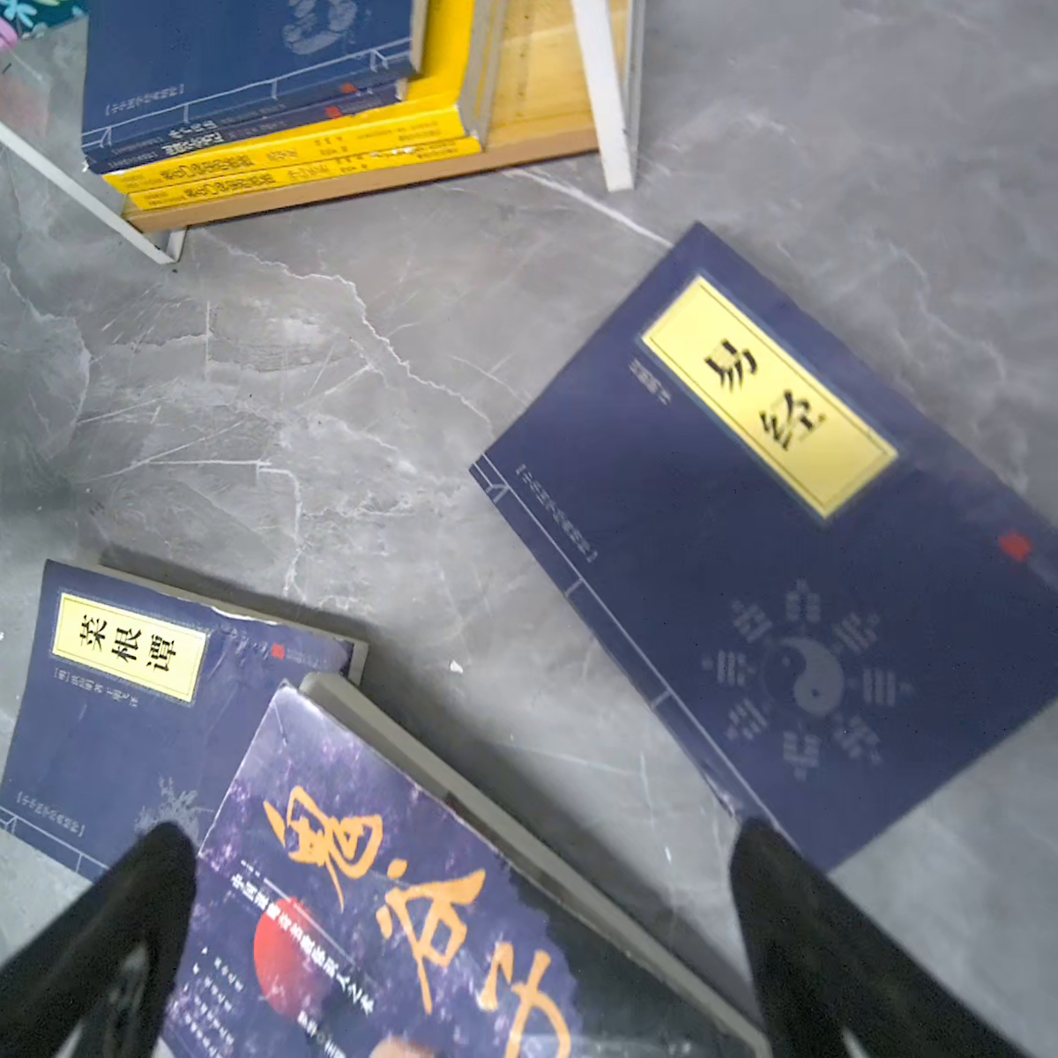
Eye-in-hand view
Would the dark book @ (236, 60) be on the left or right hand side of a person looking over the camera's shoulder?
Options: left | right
left
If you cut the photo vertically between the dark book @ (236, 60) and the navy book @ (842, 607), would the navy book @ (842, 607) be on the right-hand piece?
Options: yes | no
yes
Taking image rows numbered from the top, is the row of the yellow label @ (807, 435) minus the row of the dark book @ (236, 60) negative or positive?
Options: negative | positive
positive
